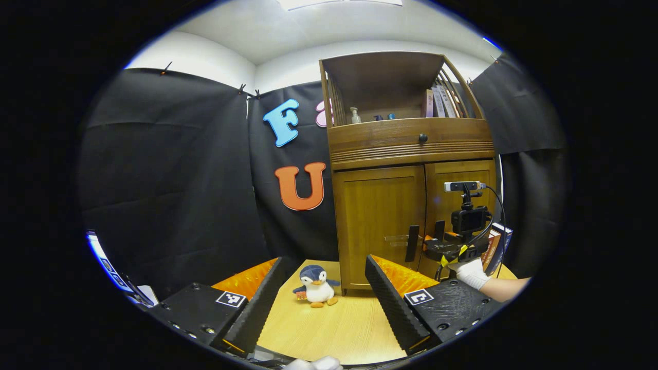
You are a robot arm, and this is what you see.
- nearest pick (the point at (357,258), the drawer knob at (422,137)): The drawer knob at (422,137)
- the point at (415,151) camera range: 39.4cm
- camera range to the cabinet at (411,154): 39.9cm
